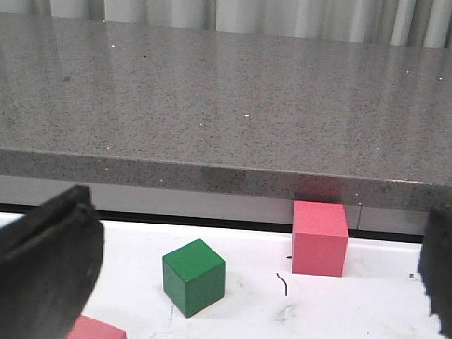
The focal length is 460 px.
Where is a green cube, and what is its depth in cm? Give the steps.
Pixel: (192, 268)
Edges: (166, 292), (223, 259)
Size in the image = √((223 - 166)² + (292 - 259)²) = 66 px
Actual size ≈ 7.1 cm
Distance = focal length · actual size / size in the image = 460 · 7.1 / 66 = 49.5 cm
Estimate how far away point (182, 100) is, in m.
0.731
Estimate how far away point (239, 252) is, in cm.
55.9
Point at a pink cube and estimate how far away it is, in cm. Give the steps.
Pixel: (321, 236)
Edges: (317, 273), (322, 203)
Size in the image = √((322 - 317)² + (273 - 203)²) = 70 px
Actual size ≈ 8.1 cm
Distance = focal length · actual size / size in the image = 460 · 8.1 / 70 = 53.2 cm
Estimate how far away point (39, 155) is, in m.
0.564
